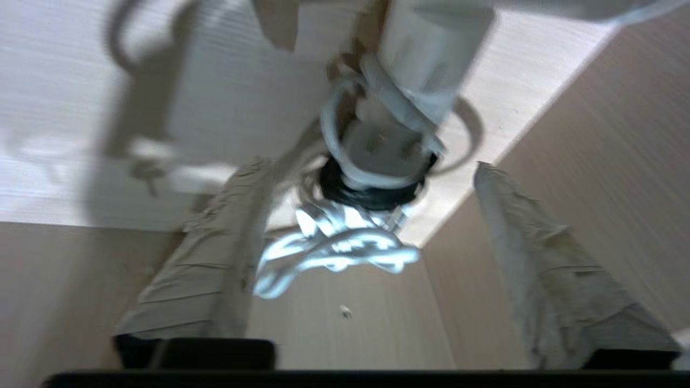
foreground pick, pixel (22, 42) vs pixel (644, 149): Pixel (22, 42)
estimated depth of pixel (434, 233): 279 mm
estimated depth of pixel (23, 368): 164 mm
pixel (54, 151) behind pixel (160, 63) (depth): 25 mm
